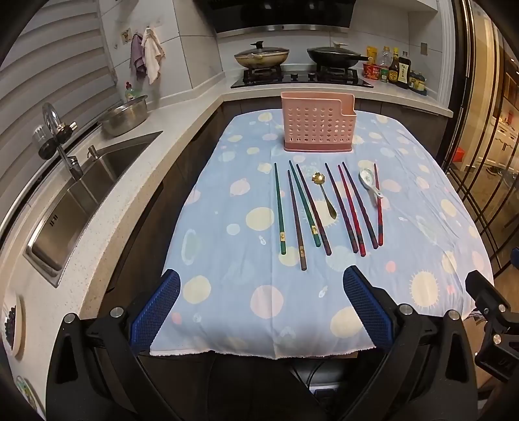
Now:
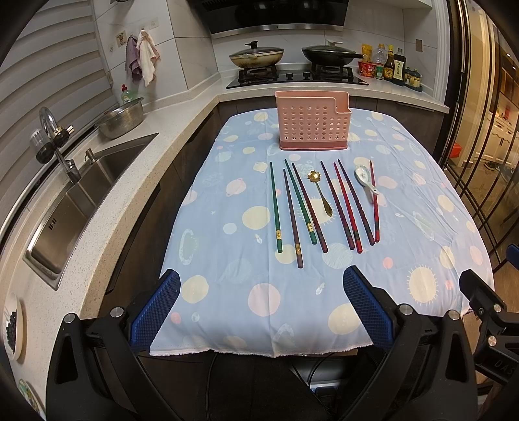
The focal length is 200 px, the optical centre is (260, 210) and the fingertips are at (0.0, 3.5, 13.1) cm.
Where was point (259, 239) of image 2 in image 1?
[263, 240]
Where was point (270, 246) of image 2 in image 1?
[273, 247]
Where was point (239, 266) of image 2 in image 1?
[241, 267]
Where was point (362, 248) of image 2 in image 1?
[366, 251]
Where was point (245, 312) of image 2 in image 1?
[247, 313]
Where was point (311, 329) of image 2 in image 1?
[313, 331]
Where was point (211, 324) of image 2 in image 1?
[211, 325]
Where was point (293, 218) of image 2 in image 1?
[297, 220]
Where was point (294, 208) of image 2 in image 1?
[298, 210]
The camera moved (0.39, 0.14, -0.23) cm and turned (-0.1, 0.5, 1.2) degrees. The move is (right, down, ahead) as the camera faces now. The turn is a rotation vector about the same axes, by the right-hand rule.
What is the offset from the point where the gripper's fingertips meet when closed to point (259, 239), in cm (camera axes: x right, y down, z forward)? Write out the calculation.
Match in image 1: (263, 240)
Lens distortion: small
Without the rotation = (263, 240) rotated by (0.1, -0.5, -1.2) degrees = (262, 240)
Disparity in x = 262 - 259 = 3 px, too small to triangulate
Depth by eye ~ 32.6 cm
Right of the camera = (x - centre x) * depth / focal length = (259 - 260) * 32.6 / 200 = -0.2 cm
Down from the camera = (y - centre y) * depth / focal length = (239 - 210) * 32.6 / 200 = 4.7 cm
From the fingertips = (right, down, depth) - fingertips = (-0.2, 4.7, 32.6) - (0.0, 3.5, 13.1) = (-0.2, 1.2, 19.5) cm
Between the fingers? no
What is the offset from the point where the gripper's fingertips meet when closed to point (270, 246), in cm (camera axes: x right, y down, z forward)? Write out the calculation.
Match in image 1: (273, 247)
Lens distortion: small
Without the rotation = (273, 247) rotated by (0.1, -0.5, -1.2) degrees = (272, 246)
Disparity in x = 272 - 270 = 2 px, too small to triangulate
Depth by eye ~ 31.5 cm
Right of the camera ~ 1.7 cm
Down from the camera ~ 5.8 cm
From the fingertips = (right, down, depth) - fingertips = (1.7, 5.8, 31.5) - (0.0, 3.5, 13.1) = (1.7, 2.3, 18.4) cm
Between the fingers? no
